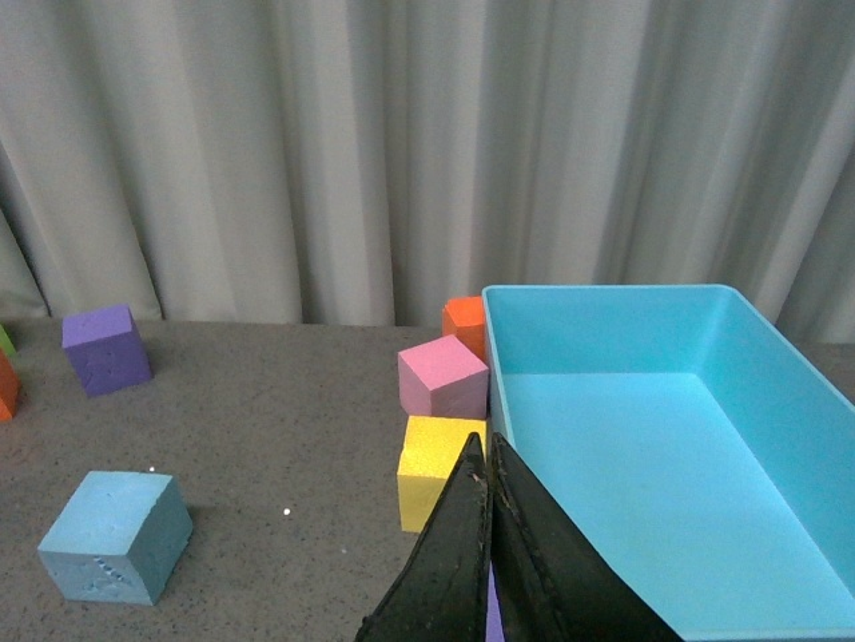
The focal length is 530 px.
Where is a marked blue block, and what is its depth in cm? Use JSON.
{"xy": [114, 545], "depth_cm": 31.9}
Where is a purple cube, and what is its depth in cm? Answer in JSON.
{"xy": [102, 344], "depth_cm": 50.7}
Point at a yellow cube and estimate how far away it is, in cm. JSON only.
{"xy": [434, 440], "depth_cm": 38.3}
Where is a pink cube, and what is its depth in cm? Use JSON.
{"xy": [444, 381], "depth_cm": 44.4}
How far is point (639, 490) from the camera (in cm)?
42.7
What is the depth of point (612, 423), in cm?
49.0
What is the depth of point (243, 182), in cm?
53.8
